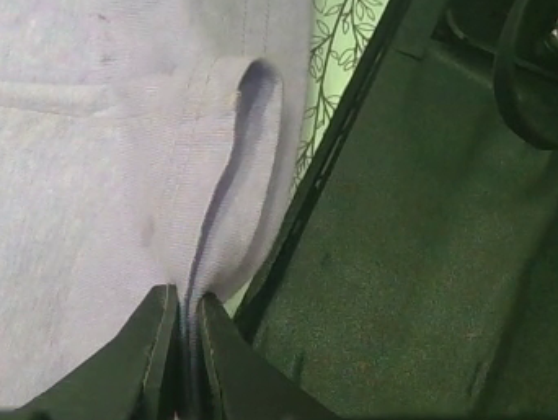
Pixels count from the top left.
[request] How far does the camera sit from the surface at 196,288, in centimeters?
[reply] 15.1 cm
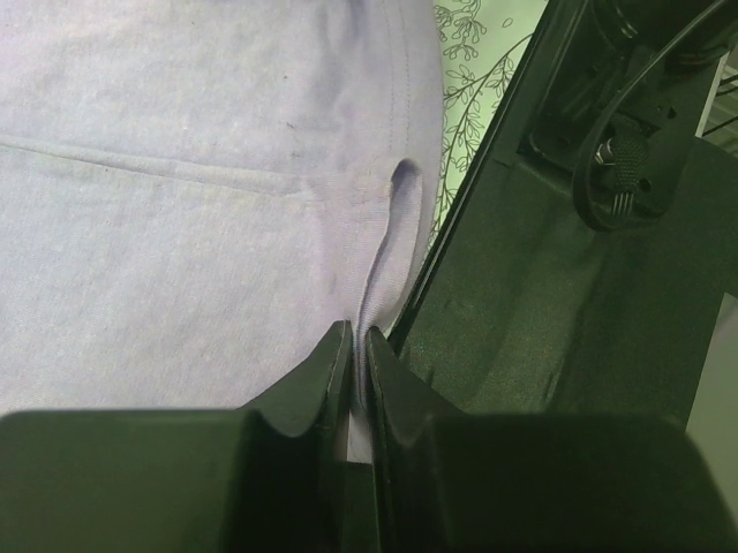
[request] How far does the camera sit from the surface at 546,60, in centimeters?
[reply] 21.0 cm
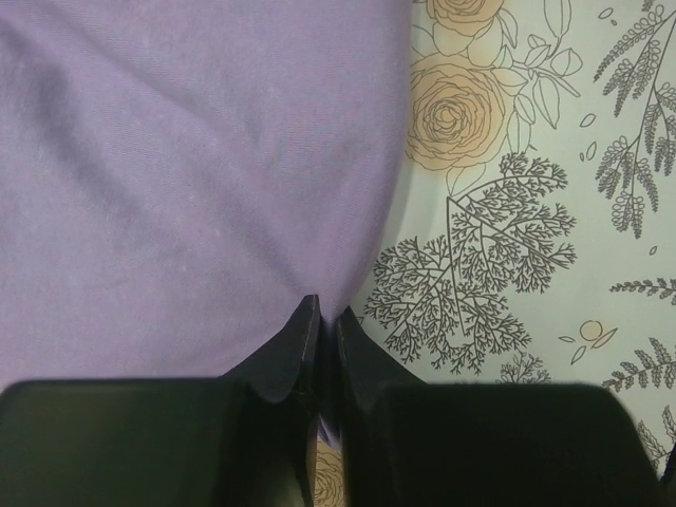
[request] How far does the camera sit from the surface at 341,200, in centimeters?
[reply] 14.6 cm
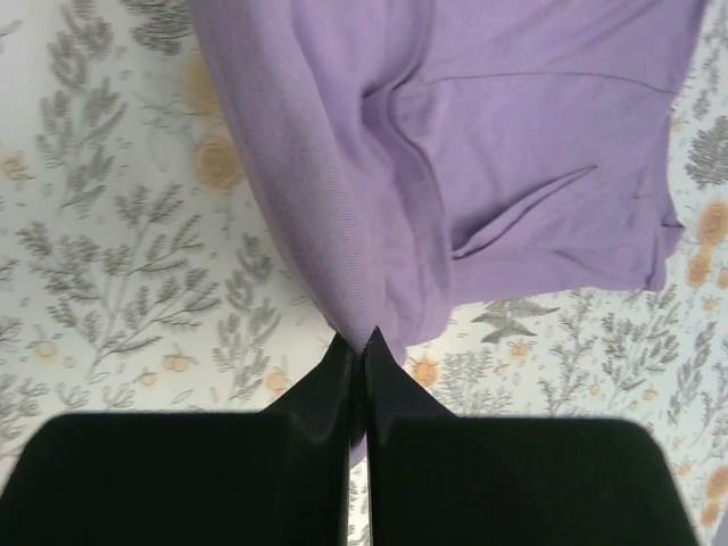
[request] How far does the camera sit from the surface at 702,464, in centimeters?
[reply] 45.7 cm
